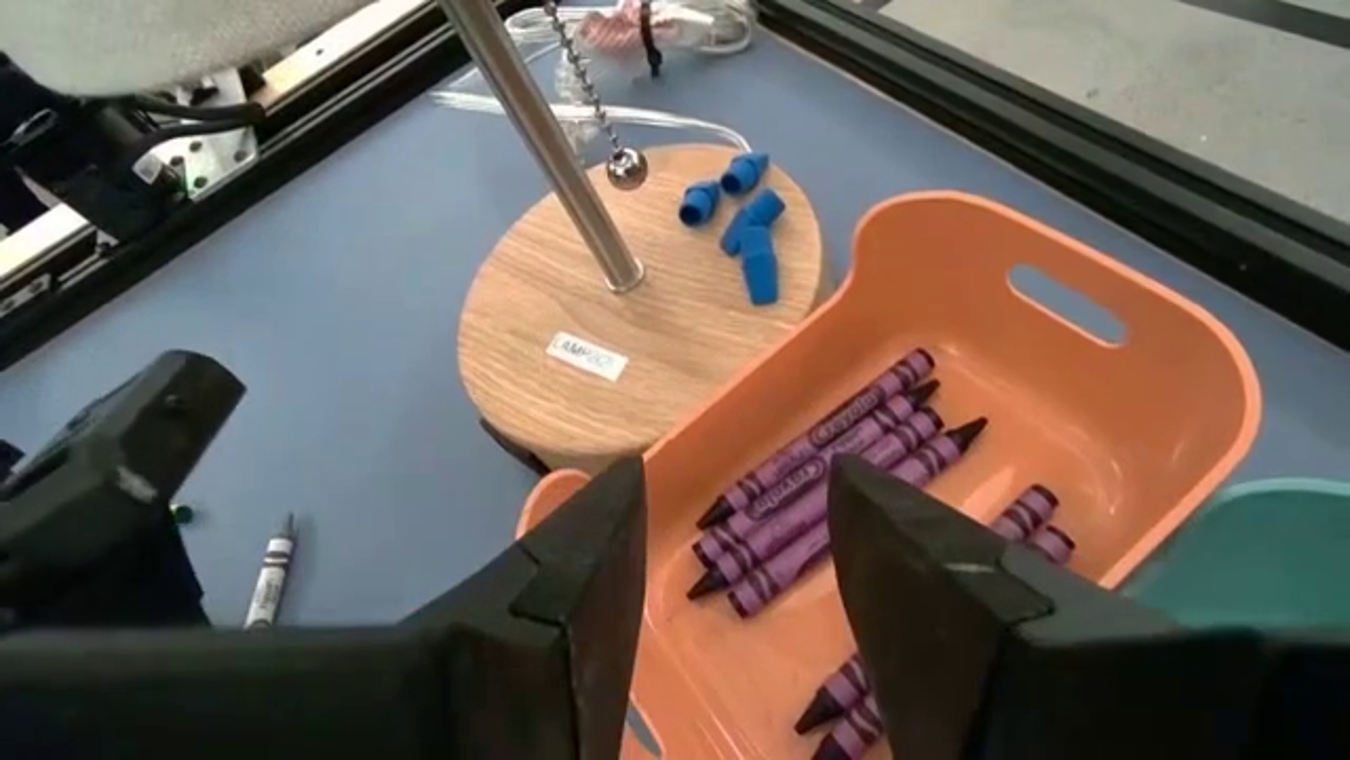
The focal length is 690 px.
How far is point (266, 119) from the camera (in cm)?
46.2
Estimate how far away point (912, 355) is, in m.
0.218
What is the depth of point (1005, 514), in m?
0.185
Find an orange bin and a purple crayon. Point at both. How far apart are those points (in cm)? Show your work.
Orange bin: pixel (1123, 419), depth ≈ 17.5 cm
Purple crayon: pixel (912, 368), depth ≈ 21.6 cm
Offset across the image ≈ 4.3 cm
Depth offset = 21.6 - 17.5 = 4.1 cm
Straight-line distance = √(offset across the image² + depth offset²) = √(4.3² + 4.1²) = 5.9 cm
